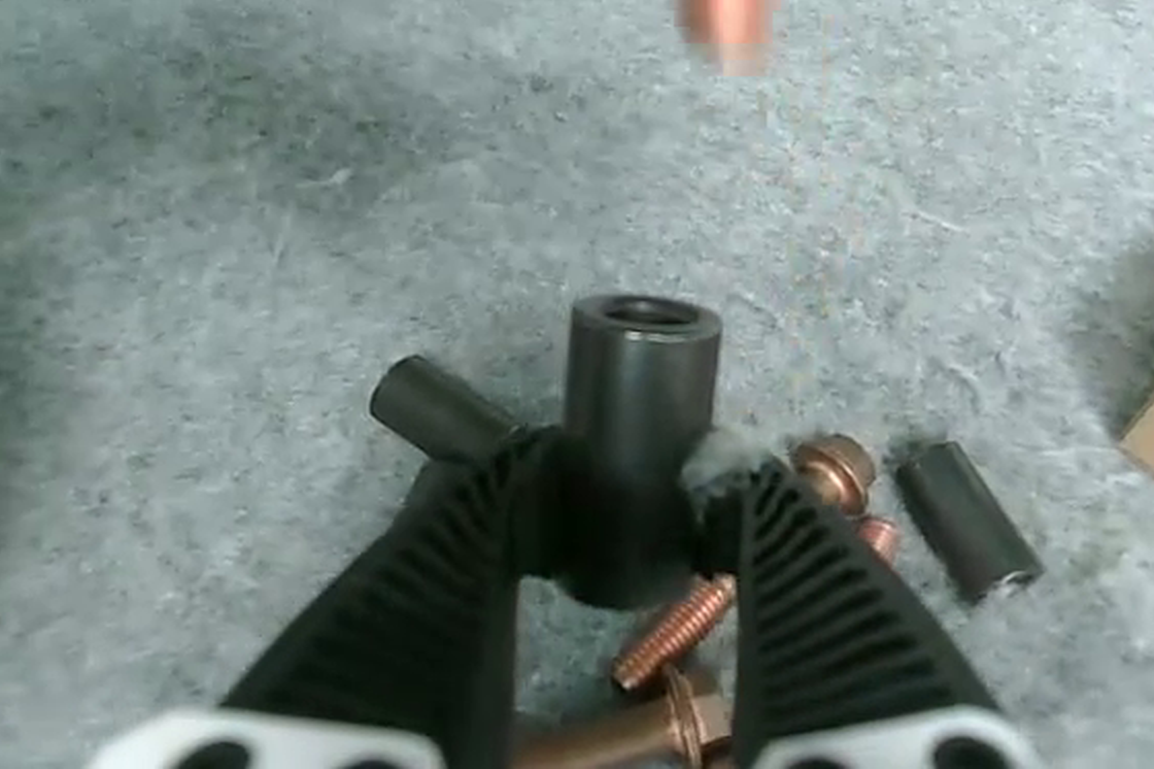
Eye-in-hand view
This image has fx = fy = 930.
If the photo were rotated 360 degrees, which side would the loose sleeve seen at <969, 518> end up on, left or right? Right.
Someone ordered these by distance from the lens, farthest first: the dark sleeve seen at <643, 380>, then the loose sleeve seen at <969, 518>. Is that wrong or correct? Wrong.
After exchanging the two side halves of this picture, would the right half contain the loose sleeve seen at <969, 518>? No.
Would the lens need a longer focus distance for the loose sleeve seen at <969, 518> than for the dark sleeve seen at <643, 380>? Yes.
